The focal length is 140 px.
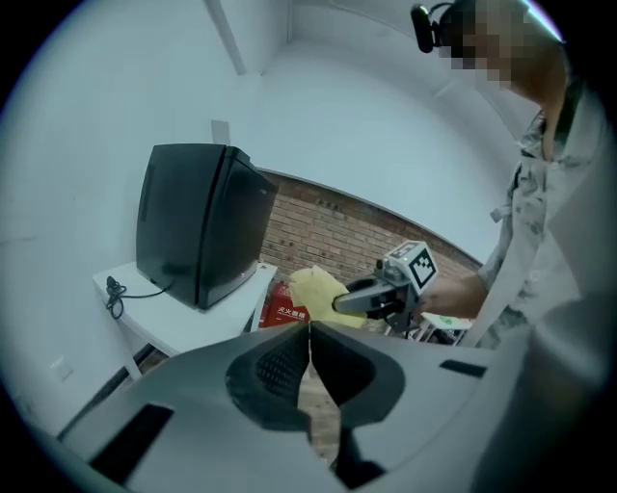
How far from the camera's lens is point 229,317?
0.406 meters

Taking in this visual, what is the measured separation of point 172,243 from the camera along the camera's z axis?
0.335m

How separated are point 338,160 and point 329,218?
1.521 ft

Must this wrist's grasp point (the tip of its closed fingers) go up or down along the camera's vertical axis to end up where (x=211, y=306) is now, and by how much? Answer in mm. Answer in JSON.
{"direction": "down", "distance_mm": 141}

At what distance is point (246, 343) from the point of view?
67 mm

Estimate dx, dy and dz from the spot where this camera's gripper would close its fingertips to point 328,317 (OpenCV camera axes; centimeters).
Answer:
(2.4, 5.7, 10.5)

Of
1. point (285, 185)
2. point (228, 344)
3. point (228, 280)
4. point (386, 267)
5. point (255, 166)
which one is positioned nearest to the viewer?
point (228, 344)

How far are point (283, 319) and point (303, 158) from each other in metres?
1.285

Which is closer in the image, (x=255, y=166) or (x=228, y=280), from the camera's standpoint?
(x=228, y=280)

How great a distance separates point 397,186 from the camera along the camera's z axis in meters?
1.037

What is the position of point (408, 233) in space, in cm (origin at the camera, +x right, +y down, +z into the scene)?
(97.3, -13.6, 124.5)

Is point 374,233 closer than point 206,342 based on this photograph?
No

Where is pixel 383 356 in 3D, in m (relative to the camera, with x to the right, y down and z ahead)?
(0.034, 0.050, 0.052)

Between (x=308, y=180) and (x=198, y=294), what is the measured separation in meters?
0.972

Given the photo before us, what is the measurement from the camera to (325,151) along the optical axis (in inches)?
37.78

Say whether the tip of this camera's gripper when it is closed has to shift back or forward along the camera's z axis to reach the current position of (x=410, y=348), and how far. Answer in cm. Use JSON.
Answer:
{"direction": "back", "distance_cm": 5.6}

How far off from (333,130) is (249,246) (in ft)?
3.465

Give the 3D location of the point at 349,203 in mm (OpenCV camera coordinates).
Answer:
(353, -374, 1181)

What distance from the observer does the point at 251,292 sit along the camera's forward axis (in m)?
0.594

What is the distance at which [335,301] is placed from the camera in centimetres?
22.4

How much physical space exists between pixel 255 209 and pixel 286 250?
725mm

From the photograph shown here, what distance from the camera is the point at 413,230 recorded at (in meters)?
1.242

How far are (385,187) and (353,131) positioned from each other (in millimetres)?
514

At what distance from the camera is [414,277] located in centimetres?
20.9

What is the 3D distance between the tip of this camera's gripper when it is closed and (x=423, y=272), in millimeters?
219

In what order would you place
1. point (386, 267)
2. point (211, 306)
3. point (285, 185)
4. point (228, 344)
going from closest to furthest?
point (228, 344) < point (386, 267) < point (211, 306) < point (285, 185)

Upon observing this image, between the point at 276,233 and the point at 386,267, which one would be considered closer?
the point at 386,267
